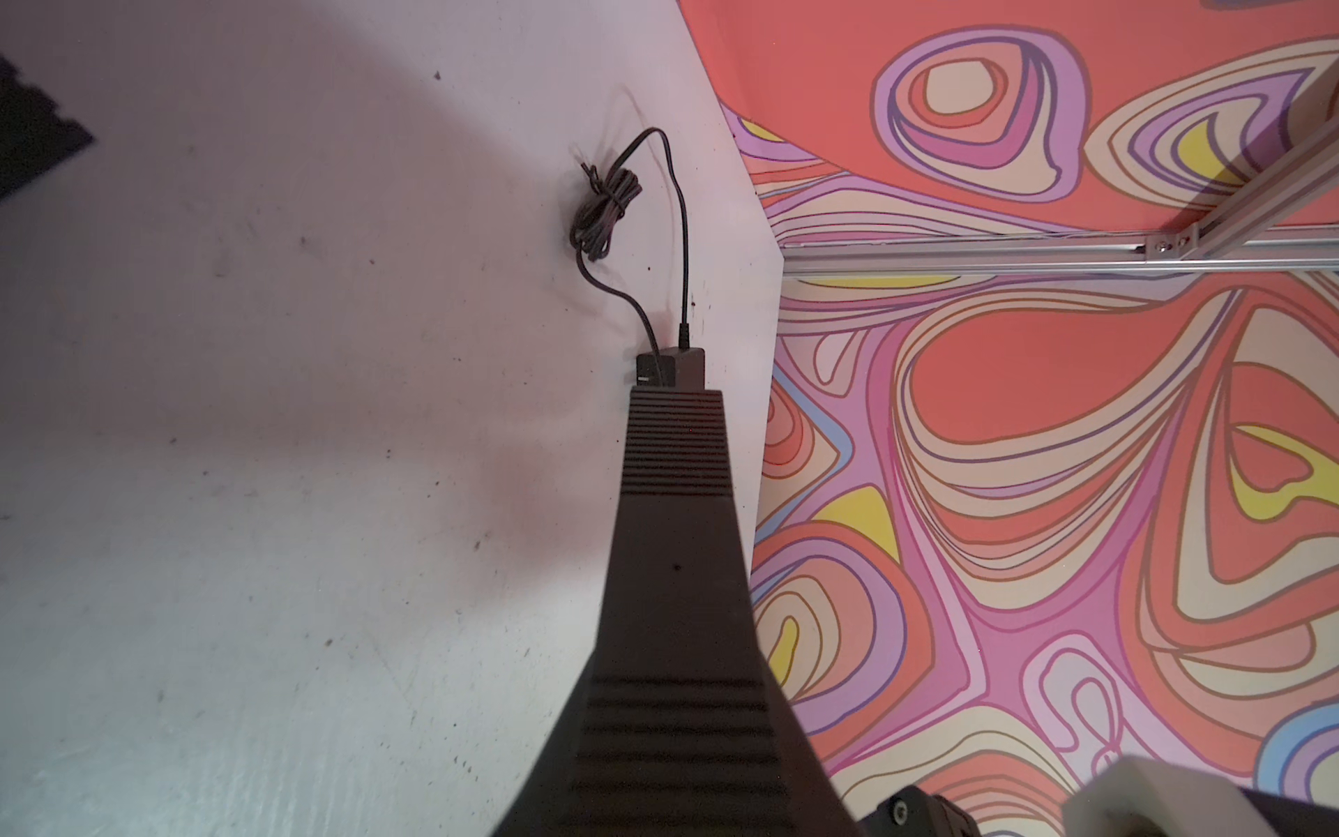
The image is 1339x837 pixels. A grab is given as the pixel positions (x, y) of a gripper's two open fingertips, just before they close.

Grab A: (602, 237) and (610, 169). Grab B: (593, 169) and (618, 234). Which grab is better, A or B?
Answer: B

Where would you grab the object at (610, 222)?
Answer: [[592, 163], [620, 243]]

